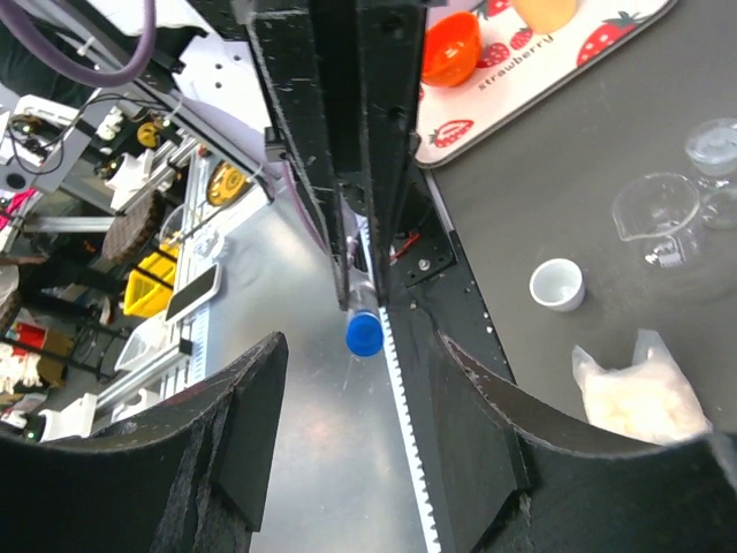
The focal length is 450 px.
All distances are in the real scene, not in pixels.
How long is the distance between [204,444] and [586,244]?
442mm

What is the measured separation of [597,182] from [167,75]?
45.7 centimetres

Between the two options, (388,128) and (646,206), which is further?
(646,206)

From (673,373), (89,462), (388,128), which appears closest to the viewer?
(89,462)

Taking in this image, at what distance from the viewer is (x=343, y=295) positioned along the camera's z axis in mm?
200

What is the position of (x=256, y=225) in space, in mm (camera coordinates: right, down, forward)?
(-213, -105, 858)

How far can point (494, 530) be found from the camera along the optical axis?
0.08 meters

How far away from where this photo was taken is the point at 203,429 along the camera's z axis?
0.247 ft

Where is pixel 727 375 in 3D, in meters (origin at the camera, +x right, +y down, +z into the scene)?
(0.264, 0.070, 0.329)

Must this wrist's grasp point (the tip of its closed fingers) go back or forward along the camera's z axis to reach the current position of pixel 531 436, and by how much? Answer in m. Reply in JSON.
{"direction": "back", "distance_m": 0.079}

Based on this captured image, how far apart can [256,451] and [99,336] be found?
139.60 inches

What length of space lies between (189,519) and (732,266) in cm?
43.1

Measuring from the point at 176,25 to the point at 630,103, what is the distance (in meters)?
0.45

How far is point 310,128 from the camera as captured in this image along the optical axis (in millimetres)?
175

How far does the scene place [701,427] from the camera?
0.31 metres

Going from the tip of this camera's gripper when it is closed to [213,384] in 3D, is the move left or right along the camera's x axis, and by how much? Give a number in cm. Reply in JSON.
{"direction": "left", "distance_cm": 3.0}

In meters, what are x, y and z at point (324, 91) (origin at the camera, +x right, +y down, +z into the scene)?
(-0.019, -0.079, 0.189)

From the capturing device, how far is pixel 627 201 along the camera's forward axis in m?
0.43

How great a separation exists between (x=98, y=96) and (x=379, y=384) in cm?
59.8

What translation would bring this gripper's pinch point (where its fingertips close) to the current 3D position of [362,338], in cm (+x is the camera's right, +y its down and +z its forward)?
(0.2, -0.1, 0.2)

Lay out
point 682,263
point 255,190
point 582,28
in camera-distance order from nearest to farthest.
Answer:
point 682,263
point 582,28
point 255,190

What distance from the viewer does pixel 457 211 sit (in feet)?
1.84

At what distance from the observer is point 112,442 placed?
0.203 feet

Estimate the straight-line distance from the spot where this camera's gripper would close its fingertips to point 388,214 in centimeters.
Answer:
6.5

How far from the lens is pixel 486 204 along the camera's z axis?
0.54 m

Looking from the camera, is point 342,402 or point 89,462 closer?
point 89,462

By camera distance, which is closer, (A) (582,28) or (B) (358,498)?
(B) (358,498)
